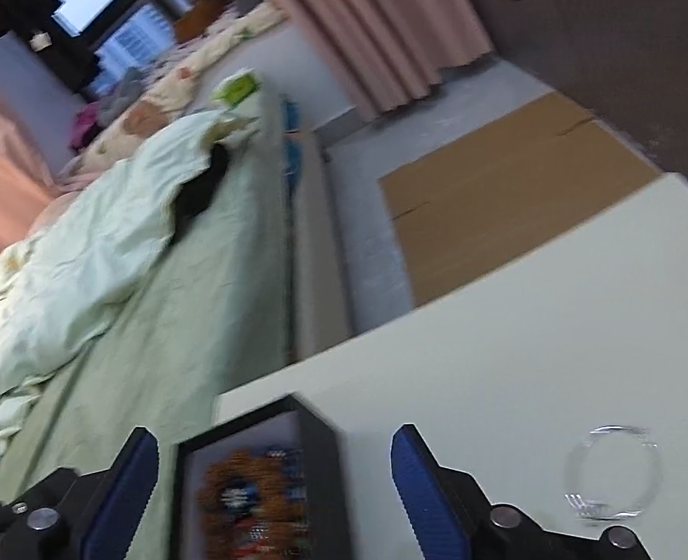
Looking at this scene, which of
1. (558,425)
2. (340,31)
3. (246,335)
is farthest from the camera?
(340,31)

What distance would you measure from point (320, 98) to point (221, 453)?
1621 millimetres

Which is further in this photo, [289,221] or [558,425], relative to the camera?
[289,221]

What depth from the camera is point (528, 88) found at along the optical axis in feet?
4.159

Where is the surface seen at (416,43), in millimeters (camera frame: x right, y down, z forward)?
(295, -867, 1409)

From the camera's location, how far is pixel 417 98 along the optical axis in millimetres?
1629

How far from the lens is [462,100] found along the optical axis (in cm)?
144.5

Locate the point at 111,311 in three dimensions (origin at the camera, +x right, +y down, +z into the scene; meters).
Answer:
(-0.399, 0.049, 0.670)

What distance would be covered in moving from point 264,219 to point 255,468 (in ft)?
1.738

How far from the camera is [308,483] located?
212 millimetres

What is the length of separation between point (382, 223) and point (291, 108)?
1.898 feet

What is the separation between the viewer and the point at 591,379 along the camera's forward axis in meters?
0.217

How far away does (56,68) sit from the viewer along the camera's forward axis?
1.661 metres

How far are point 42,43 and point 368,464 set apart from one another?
2.291 metres

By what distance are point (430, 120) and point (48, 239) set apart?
135.1cm

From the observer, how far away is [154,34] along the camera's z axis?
2160 millimetres

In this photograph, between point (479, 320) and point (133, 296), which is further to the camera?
point (133, 296)

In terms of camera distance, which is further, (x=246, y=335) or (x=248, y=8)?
(x=248, y=8)

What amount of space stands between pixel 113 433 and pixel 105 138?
1658mm

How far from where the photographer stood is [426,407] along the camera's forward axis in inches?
10.58

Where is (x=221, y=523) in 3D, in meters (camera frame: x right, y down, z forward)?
(-0.077, 0.161, 0.245)

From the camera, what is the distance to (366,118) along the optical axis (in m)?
1.606

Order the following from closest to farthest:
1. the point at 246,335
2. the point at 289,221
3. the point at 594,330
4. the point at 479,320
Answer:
the point at 594,330, the point at 479,320, the point at 246,335, the point at 289,221
